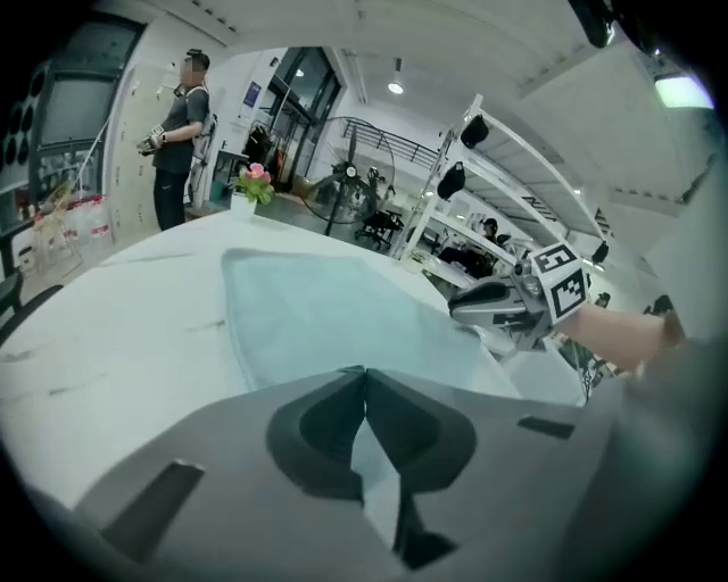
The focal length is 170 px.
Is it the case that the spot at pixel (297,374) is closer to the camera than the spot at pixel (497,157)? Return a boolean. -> true
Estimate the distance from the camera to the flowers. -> 14.2 inches
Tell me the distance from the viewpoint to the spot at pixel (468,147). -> 33.3 inches
